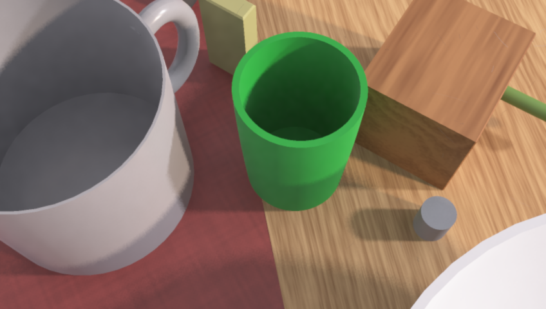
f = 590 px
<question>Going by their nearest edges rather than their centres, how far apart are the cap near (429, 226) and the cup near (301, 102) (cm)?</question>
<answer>3.7</answer>
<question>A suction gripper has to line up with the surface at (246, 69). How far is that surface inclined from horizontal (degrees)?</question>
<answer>88</answer>
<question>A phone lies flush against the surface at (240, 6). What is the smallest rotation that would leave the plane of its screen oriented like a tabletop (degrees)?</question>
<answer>0</answer>
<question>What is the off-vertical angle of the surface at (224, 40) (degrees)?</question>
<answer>0</answer>
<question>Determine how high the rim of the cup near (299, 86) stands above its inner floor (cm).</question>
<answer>7.0</answer>
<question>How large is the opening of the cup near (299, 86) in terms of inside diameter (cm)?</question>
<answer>4.5</answer>
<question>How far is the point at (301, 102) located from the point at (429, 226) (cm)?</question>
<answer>7.9</answer>
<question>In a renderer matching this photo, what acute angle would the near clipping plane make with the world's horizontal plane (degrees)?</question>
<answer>25</answer>
